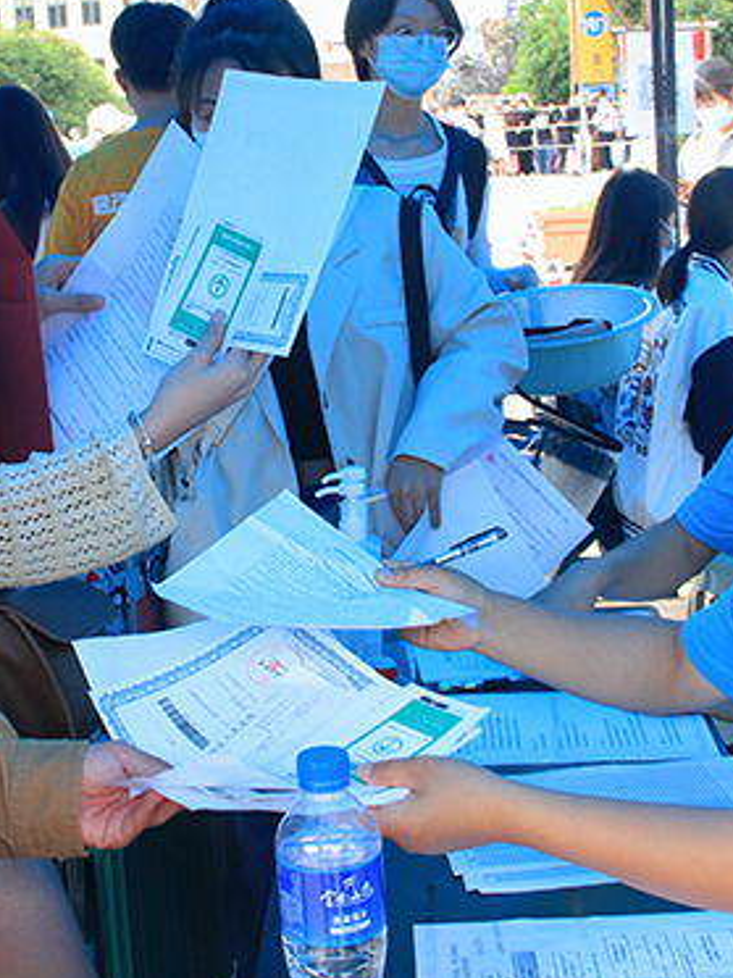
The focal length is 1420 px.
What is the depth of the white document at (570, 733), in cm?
197.4
